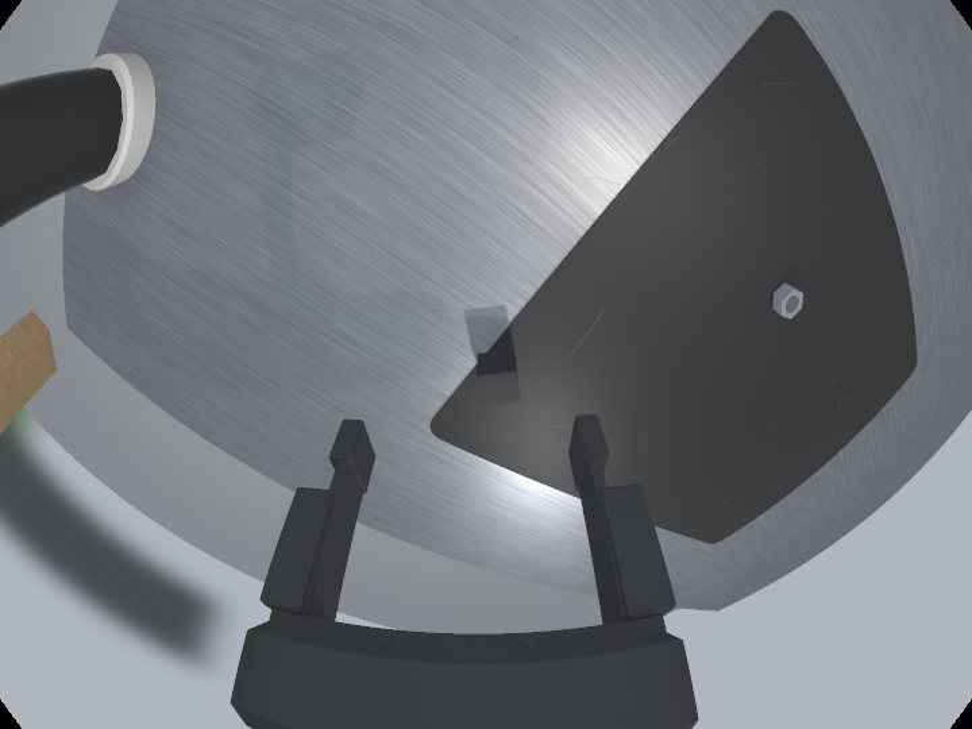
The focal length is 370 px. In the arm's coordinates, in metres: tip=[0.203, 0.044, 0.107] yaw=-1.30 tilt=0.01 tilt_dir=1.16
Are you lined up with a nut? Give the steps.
Nut: at (793, 303)
Spot straight below the gripper: (475, 339)
Gap right in the picture ≈ 0.207 m
Gap up in the picture ≈ 0.031 m
Picture right, in the arm's axes = (cos(yaw), sin(yaw)) = (cos(-1.30), sin(-1.30)) = (0.267, -0.964)
Picture up, in the arm's axes = (-sin(yaw), cos(yaw)) = (0.964, 0.267)
Move = gap right · picture right + gap up · picture up = 0.207 · (0.267, -0.964) + 0.031 · (0.964, 0.267) = (0.085, -0.191) m
New position = tip + move = (0.203, 0.044) + (0.085, -0.191) = (0.288, -0.147) m
Distance to move = √(0.085² + (-0.191)²) = 0.209 m
Lined up (within 0.02 m)? 0.209 ≥ 0.02, so no
